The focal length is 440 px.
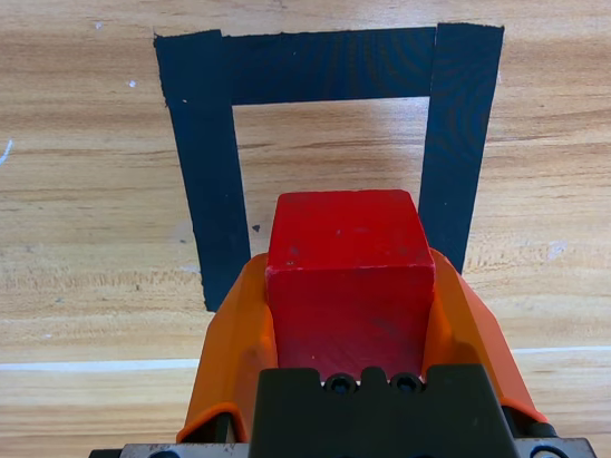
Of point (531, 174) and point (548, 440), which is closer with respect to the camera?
point (548, 440)

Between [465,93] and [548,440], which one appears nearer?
[548,440]

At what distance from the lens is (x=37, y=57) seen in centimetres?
13.3

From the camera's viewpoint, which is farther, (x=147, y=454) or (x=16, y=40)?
(x=16, y=40)

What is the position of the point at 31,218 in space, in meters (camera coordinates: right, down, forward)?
(-0.099, -0.004, 0.160)

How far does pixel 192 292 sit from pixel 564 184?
0.473 ft

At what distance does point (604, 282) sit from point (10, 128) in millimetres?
224

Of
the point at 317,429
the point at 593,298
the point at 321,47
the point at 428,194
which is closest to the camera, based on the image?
the point at 317,429

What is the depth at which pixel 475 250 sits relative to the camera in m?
0.165

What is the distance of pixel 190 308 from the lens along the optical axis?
0.588 ft

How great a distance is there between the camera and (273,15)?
0.416 ft

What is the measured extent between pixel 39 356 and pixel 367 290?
0.538ft

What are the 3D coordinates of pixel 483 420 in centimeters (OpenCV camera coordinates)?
(2.8, 3.0, 6.7)

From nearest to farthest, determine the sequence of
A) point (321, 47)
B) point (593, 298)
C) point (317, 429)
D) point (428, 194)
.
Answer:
point (317, 429) < point (321, 47) < point (428, 194) < point (593, 298)

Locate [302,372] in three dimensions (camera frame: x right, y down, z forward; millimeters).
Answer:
(0, 26, 78)

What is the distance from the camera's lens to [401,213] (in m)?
0.119

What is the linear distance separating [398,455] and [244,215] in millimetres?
109

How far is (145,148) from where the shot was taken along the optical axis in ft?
0.481

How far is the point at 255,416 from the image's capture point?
0.229 ft

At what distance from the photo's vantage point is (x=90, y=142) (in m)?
0.146

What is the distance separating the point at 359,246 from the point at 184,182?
0.073 metres

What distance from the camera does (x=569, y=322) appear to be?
7.15 inches

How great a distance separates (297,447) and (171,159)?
0.110 meters
